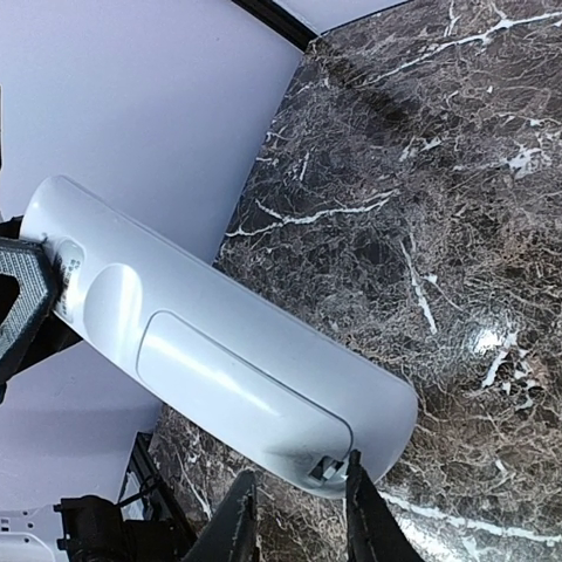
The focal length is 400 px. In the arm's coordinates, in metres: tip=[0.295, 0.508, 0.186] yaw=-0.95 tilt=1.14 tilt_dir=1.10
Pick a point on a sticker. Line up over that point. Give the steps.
Sticker: at (69, 256)
Where the gripper would land: (307, 484)
Gap right in the picture ≈ -0.036 m
Gap up in the picture ≈ 0.059 m
Picture right, in the arm's axes = (cos(yaw), sin(yaw)) = (cos(-0.95), sin(-0.95)) = (0.582, -0.813)
Picture up, in the arm's axes = (-sin(yaw), cos(yaw)) = (0.813, 0.582)
Move = gap right × picture right + gap up × picture up = -0.036 × (0.582, -0.813) + 0.059 × (0.813, 0.582) = (0.027, 0.064) m
New position = tip + move = (0.295, 0.508) + (0.027, 0.064) = (0.322, 0.572) m
Length of the move = √(0.027² + 0.064²) = 0.069 m
Lined up before the move (within 0.02 m)? 0.069 ≥ 0.02, so no
